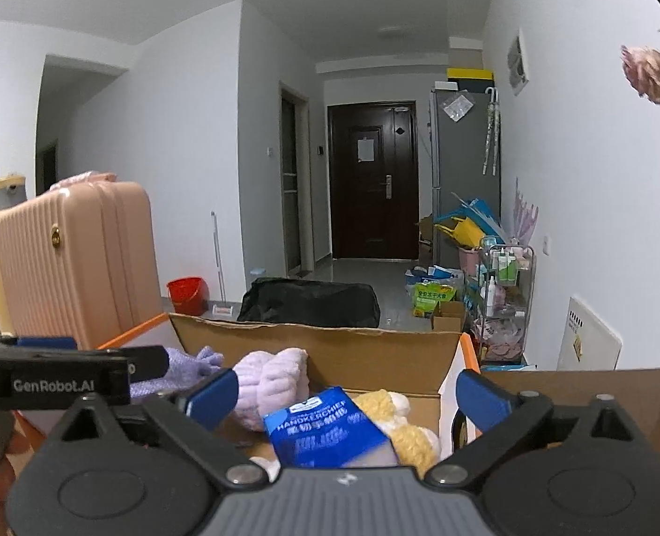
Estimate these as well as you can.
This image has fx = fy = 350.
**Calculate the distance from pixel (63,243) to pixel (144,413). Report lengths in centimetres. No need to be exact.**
About 37 centimetres

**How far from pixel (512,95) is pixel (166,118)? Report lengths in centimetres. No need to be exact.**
About 276 centimetres

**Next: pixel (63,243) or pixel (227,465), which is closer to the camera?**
Pixel (227,465)

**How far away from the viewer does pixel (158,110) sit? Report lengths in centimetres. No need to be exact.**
About 268 centimetres

